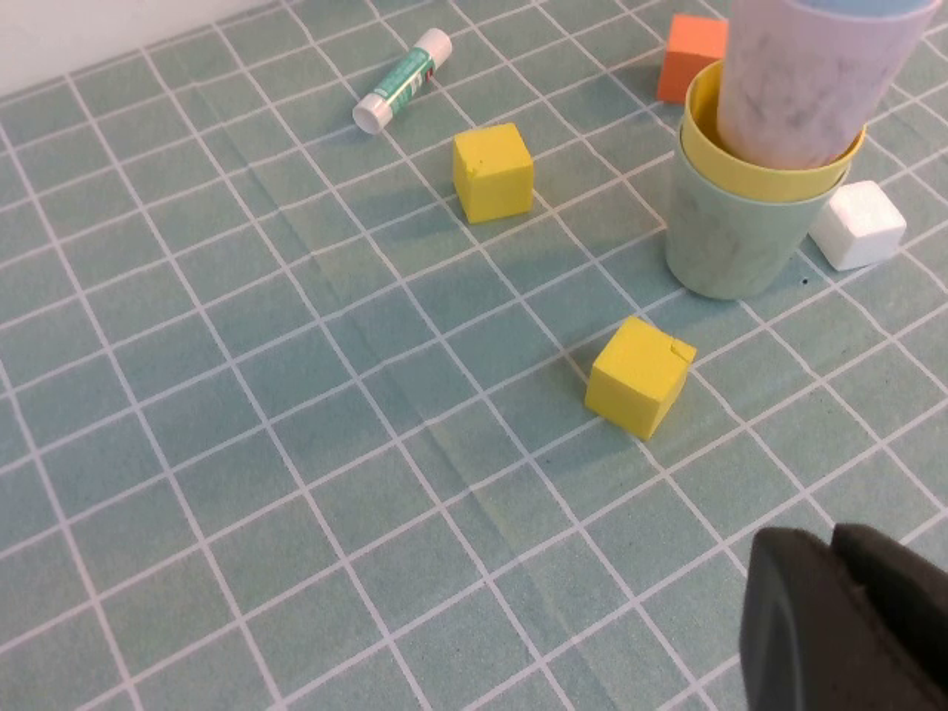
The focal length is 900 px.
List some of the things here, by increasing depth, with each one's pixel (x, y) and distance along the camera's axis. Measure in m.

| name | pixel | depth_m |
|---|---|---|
| pink cup | [800, 83] | 0.340 |
| yellow cup | [702, 145] | 0.390 |
| yellow cube | [640, 374] | 0.399 |
| green cup | [720, 243] | 0.413 |
| white cube | [859, 225] | 0.459 |
| yellow cube | [492, 166] | 0.465 |
| orange cube | [693, 43] | 0.524 |
| glue stick | [418, 65] | 0.538 |

